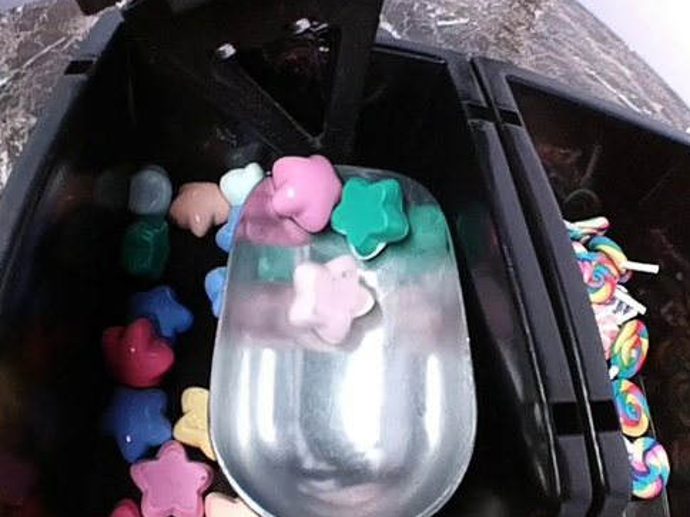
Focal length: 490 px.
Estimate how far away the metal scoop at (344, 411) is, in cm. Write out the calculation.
Real size: about 5.6 cm
Endpoints: (211, 411), (475, 411)
Size in pixels = 475 - 211 = 264 px
Depth = focal length * real size / size in pixels = 490 * 5.6 / 264 = 10.4 cm
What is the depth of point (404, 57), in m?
0.138
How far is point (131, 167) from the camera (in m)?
0.154
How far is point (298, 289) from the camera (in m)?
0.122
